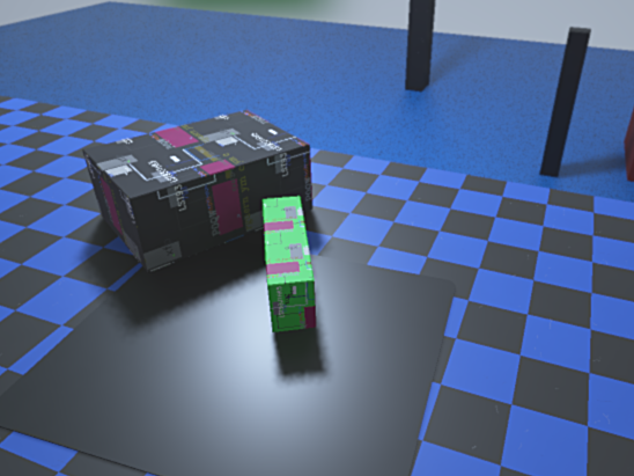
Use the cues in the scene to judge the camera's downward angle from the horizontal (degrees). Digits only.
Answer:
33
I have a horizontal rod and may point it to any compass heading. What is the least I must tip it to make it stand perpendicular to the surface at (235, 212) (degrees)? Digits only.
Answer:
0
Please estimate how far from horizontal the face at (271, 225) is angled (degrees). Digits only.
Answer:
1
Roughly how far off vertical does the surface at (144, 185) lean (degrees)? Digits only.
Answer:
90
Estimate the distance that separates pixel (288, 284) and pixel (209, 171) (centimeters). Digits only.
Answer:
14
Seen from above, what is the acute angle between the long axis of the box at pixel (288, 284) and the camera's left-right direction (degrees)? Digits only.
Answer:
84
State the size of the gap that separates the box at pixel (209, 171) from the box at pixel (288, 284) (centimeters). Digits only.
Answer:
2
